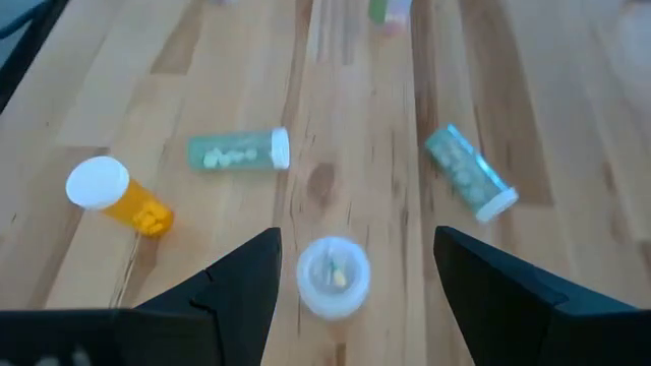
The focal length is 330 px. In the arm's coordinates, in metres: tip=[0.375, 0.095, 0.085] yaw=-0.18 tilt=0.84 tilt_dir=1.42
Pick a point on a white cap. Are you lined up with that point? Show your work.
White cap: at (98, 179)
Where the gripper would land if lowered vertically: (357, 287)
Gap right in the image ≈ -0.123 m
Gap up in the image ≈ 0.040 m
Image right, in the arm's axes = (cos(yaw), sin(yaw)) = (cos(-0.18), sin(-0.18)) = (0.984, -0.179)
Image up, in the arm's axes = (-sin(yaw), cos(yaw)) = (0.179, 0.984)
Move = gap right × image right + gap up × image up = -0.123 × (0.984, -0.179) + 0.040 × (0.179, 0.984) = (-0.114, 0.061) m
New position = tip + move = (0.375, 0.095) + (-0.114, 0.061) = (0.261, 0.156) m
Distance to move = √((-0.114)² + 0.061²) = 0.129 m
Lined up (within 0.02 m)? 0.129 ≥ 0.02, so no
